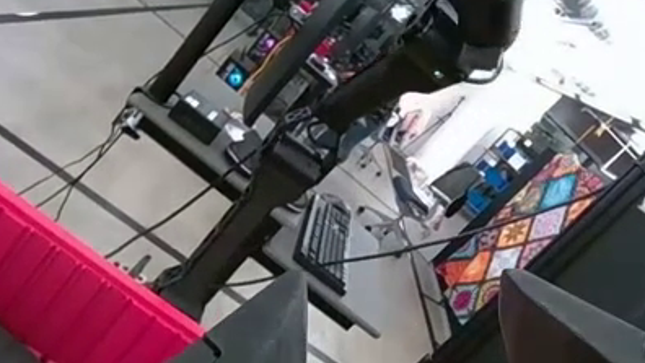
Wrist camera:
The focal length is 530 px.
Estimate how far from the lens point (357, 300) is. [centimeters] Estimated at 131.9 cm.
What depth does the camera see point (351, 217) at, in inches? Approximately 70.4 in.
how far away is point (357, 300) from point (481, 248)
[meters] Just about 3.768 m.
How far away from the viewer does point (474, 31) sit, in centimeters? 45.7 cm from the camera.
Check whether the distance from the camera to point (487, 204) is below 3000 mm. no
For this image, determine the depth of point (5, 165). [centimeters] Approximately 235.6 cm.
